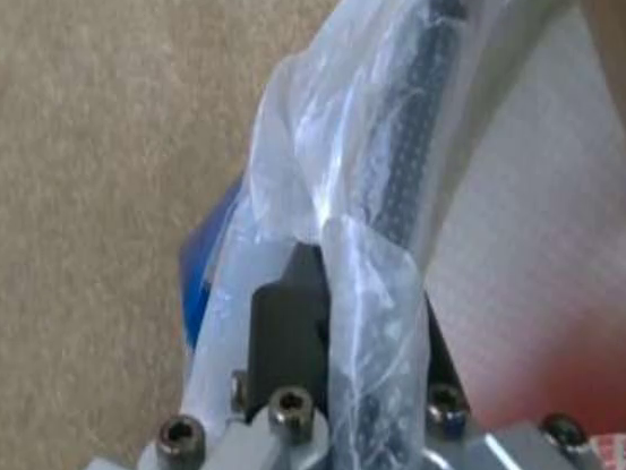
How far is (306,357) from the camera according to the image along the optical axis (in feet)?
0.350

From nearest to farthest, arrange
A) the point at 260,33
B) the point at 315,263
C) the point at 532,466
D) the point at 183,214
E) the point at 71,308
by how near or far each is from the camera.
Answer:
the point at 532,466
the point at 315,263
the point at 71,308
the point at 183,214
the point at 260,33

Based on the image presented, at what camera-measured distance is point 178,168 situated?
1.588 ft

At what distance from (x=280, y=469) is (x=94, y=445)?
35.3 cm

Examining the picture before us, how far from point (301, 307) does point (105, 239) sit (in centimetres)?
36.4

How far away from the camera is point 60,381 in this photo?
0.394 metres

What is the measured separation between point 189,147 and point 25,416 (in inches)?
8.57

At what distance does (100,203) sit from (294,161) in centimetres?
35.5

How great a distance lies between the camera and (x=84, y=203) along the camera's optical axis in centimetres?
44.2

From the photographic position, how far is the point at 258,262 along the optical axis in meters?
0.139

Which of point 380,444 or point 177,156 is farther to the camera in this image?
point 177,156

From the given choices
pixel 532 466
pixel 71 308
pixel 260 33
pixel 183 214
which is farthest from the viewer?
pixel 260 33

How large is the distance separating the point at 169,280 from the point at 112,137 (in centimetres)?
10.8

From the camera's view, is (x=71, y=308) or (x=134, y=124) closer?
(x=71, y=308)

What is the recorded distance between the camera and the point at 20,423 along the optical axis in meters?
0.377

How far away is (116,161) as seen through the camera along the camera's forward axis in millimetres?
463

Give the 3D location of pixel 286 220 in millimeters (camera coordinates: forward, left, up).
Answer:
(137, 7, 3)

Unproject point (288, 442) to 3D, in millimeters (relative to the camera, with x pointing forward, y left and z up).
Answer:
(90, 4, -26)

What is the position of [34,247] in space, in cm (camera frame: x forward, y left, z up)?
(41.7, 21.8, -0.7)

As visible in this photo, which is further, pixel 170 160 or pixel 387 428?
pixel 170 160

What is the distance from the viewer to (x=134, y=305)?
0.431 meters

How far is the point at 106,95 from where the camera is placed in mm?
481

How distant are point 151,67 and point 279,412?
18.24 inches
